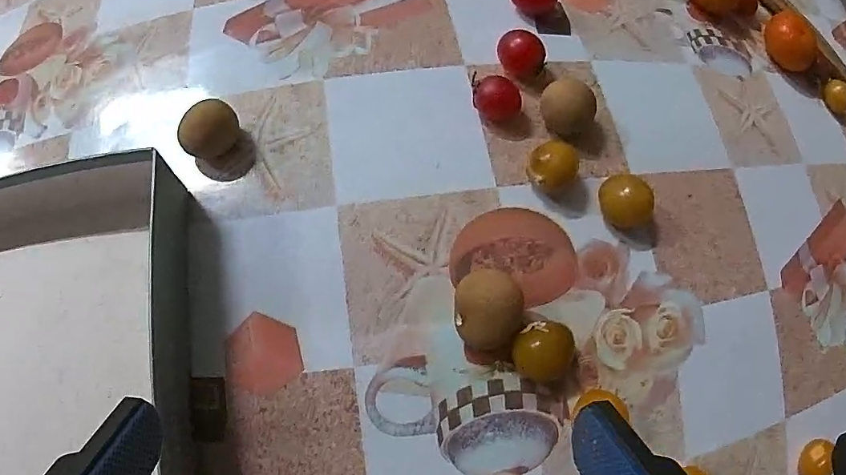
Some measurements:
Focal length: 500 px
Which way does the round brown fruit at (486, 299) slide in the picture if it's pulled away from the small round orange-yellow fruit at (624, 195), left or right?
left
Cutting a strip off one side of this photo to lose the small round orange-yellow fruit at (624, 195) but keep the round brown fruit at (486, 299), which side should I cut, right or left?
right
